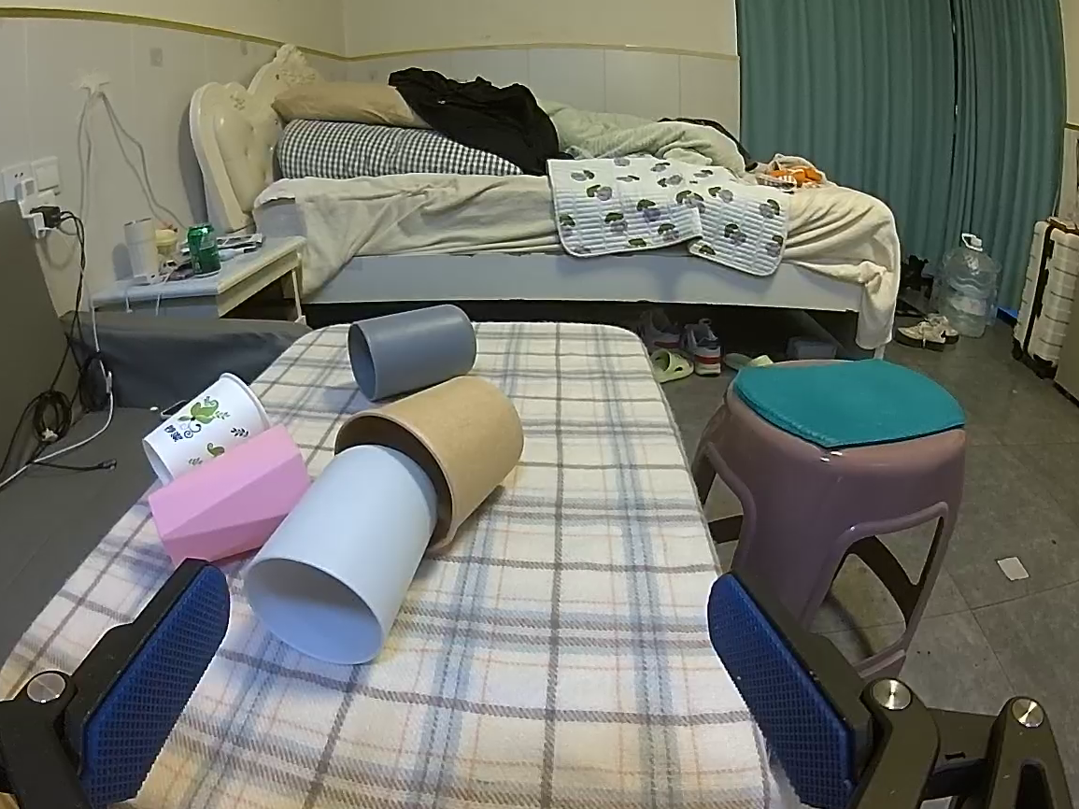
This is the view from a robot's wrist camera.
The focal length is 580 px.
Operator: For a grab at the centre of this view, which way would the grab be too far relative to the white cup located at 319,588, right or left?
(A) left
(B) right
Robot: B
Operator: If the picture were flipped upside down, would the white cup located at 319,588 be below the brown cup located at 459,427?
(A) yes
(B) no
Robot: B
